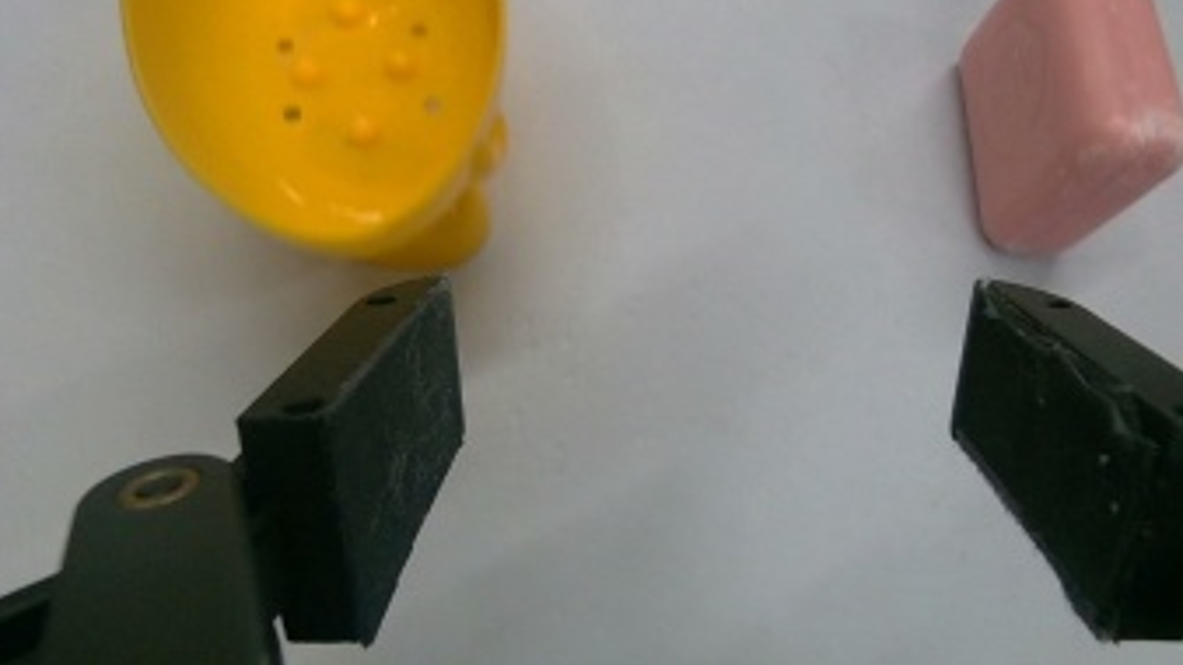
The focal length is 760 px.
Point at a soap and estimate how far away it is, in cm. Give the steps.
Pixel: (1072, 92)
Opposite edges: (963, 117), (1169, 61)
Size in the image = sqrt((1169 - 963)^2 + (117 - 61)^2) = 213 px
True size: about 5.6 cm
Distance from the camera = focal length * true size / size in the image = 760 * 5.6 / 213 = 20.0 cm
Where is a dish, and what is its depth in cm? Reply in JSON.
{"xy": [320, 85], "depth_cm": 18.0}
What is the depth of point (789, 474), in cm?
18.5
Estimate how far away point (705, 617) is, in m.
0.169
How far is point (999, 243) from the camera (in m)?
0.217
